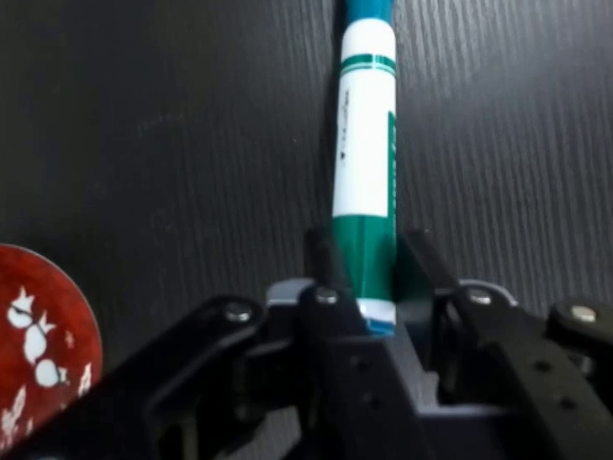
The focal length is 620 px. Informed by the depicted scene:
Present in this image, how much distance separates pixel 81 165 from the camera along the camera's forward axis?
0.235m

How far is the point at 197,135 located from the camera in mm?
233

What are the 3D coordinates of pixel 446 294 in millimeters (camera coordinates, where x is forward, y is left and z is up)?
(136, -29, -14)

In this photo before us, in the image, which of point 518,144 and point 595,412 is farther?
point 518,144

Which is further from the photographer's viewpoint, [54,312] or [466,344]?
[54,312]

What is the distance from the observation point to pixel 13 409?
0.177m

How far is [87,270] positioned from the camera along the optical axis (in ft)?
0.786

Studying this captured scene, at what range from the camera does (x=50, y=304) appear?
21.9 cm

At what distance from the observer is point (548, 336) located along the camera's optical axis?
12.3cm

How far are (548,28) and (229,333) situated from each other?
178 millimetres

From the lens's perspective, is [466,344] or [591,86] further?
[591,86]

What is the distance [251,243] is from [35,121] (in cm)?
9.7

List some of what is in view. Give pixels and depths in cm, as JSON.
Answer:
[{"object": "marker", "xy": [366, 125], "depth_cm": 18.8}]

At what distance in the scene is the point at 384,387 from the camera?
0.095 metres

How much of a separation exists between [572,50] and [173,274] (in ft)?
0.554

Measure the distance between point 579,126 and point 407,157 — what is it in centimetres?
6.2

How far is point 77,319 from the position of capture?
0.231 m

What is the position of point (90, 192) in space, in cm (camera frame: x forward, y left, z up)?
(23.6, 8.5, 1.5)
